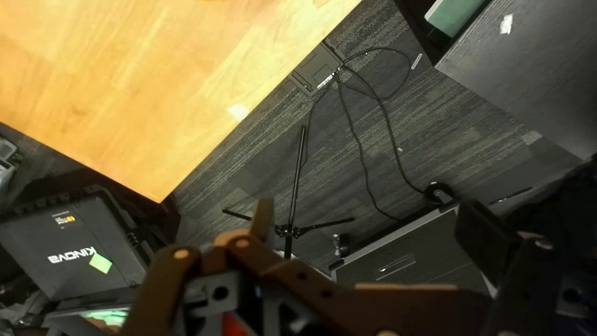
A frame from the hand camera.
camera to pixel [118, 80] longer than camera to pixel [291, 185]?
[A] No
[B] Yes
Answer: [A] No
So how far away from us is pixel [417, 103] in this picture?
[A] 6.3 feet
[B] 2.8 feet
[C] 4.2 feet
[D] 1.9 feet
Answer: [C] 4.2 feet
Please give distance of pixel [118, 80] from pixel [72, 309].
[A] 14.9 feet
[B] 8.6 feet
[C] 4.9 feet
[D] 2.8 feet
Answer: [C] 4.9 feet
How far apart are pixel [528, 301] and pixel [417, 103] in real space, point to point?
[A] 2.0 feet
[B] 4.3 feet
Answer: [B] 4.3 feet
